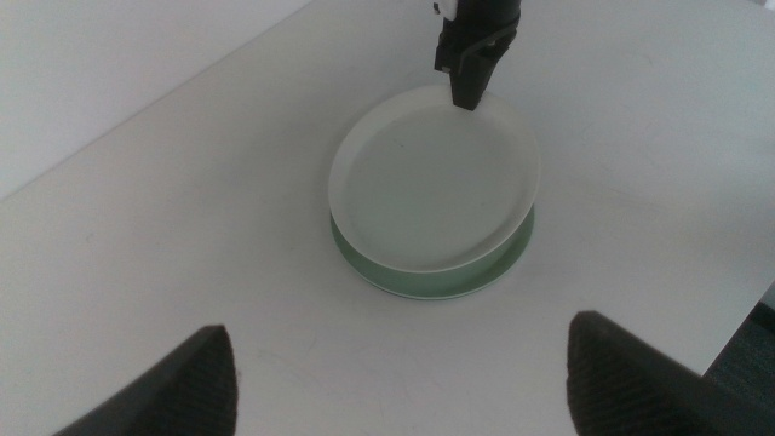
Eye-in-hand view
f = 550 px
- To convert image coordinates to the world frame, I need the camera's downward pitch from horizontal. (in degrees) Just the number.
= 54
